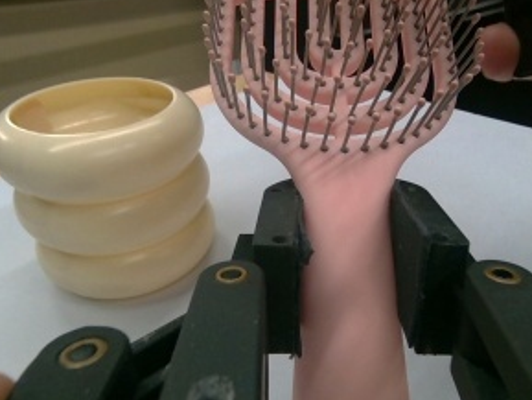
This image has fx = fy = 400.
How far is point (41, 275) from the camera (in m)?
0.24
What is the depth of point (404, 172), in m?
0.35
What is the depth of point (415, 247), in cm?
8.2
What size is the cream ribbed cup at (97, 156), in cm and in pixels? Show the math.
Real size ~ 12.6 cm
Opposite edges: (88, 80), (114, 297)
Size in pixels = sqrt((114 - 88)**2 + (297 - 80)**2) = 219 px
